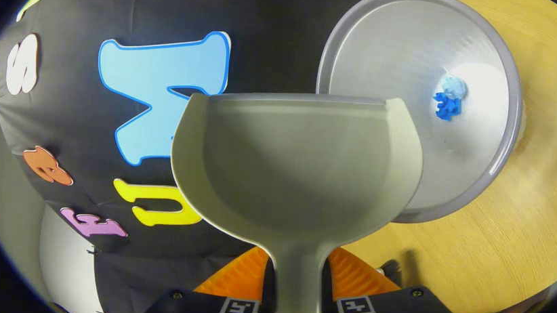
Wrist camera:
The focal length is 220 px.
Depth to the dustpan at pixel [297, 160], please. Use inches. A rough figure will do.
6in
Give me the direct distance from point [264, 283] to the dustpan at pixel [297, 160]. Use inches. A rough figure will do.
4in
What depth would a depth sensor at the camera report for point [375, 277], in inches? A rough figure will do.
3in
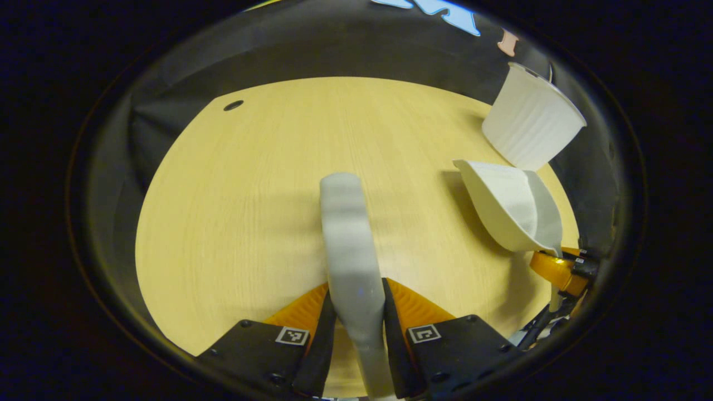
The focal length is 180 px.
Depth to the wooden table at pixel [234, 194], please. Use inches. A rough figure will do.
8in
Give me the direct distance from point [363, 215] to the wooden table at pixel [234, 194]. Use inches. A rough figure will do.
7in
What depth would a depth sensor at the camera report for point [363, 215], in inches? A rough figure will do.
5in
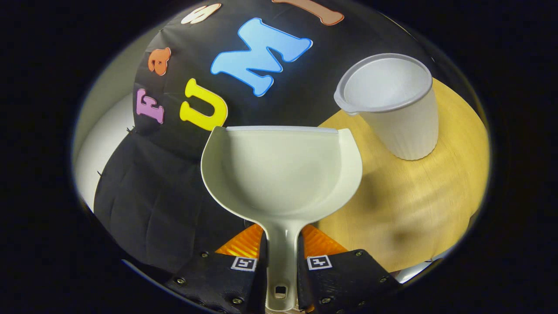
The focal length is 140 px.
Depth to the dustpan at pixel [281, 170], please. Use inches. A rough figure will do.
7in
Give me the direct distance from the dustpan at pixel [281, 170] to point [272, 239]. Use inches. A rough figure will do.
4in
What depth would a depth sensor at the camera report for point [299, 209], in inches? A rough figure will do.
6in
